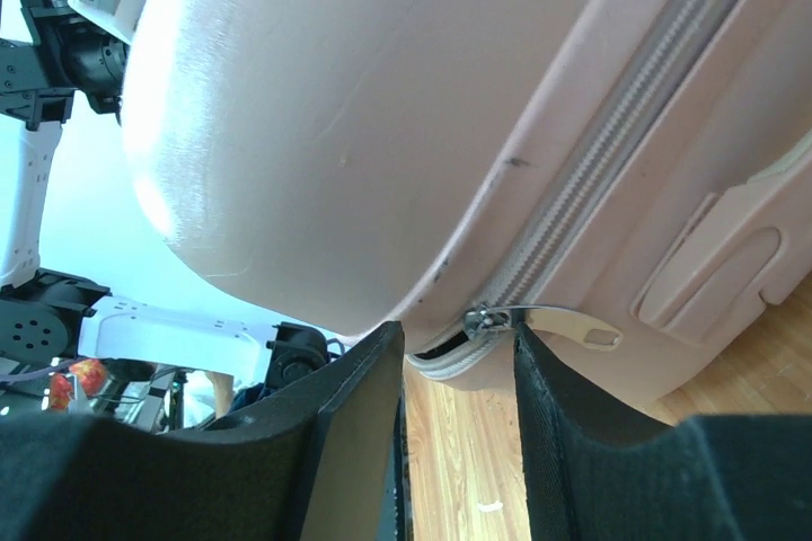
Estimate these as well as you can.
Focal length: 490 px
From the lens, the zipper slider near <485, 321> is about 14.4 cm away.
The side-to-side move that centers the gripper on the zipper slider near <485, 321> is 0.9 cm to the right.
